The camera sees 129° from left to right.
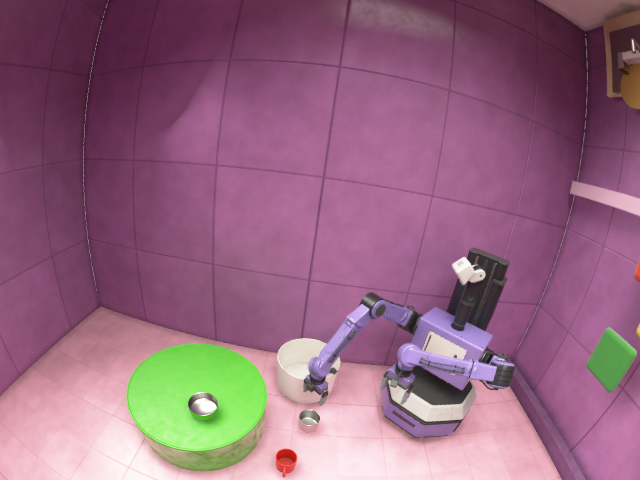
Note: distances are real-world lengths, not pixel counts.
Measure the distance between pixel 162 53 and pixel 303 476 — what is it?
2183 mm

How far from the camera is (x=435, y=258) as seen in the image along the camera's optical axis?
56.63 inches

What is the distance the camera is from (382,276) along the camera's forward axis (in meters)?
1.483

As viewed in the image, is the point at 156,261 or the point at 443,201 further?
the point at 156,261

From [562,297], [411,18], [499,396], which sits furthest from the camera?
[499,396]

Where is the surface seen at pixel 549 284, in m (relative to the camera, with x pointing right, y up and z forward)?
(1.525, -0.296, 1.436)

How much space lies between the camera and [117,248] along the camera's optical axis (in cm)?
151.7

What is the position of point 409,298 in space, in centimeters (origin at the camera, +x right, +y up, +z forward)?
(50.3, -32.9, 151.8)

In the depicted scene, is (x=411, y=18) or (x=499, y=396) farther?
(x=499, y=396)

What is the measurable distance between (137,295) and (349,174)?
156.3cm

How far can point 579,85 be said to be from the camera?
3.430ft

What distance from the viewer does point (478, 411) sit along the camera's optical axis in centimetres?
128.6

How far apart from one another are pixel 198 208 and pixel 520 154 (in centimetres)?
177.9

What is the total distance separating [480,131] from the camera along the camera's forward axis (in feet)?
3.993

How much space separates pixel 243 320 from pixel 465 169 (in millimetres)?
1503

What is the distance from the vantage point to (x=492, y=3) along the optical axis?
0.967m

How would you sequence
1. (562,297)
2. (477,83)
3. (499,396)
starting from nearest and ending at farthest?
(477,83) < (562,297) < (499,396)

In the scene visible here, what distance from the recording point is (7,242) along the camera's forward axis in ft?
2.684

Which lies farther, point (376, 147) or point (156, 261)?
point (156, 261)

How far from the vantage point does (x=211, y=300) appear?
62.36 inches

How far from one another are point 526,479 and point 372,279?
143.6cm

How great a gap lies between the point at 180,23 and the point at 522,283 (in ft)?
8.306

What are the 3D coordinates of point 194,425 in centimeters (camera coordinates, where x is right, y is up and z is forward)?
(-48.8, -72.1, 86.3)
